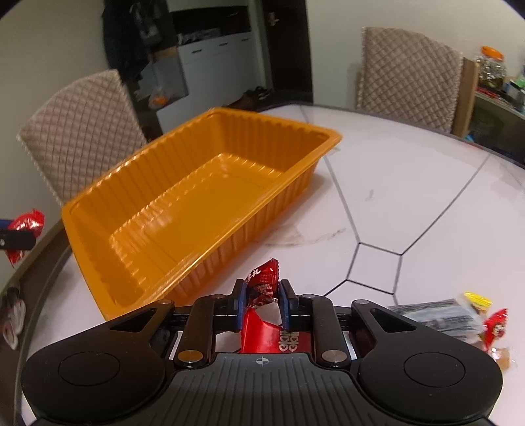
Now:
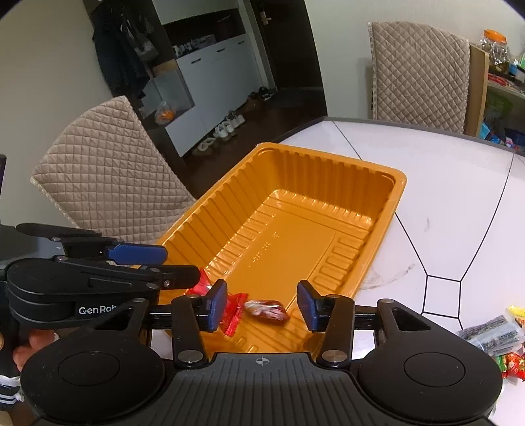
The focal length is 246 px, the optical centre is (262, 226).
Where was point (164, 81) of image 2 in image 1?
[163, 67]
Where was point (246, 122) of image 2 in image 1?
hidden
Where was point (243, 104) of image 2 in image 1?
[238, 100]
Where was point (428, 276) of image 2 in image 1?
[360, 243]
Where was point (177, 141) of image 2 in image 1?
[164, 126]
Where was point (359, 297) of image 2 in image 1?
[272, 253]
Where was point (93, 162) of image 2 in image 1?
[75, 128]
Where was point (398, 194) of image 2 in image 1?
[325, 148]
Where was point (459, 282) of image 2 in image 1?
[400, 255]
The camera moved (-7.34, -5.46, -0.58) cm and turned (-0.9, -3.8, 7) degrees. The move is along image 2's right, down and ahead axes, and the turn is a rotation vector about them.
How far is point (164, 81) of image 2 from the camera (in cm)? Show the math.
Match in image 1: (163, 67)
Lens distortion: too large to triangulate
Depth ≈ 178.9 cm
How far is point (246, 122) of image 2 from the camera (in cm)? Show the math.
Match in image 1: hidden, so can't triangulate
Depth ≈ 239.0 cm
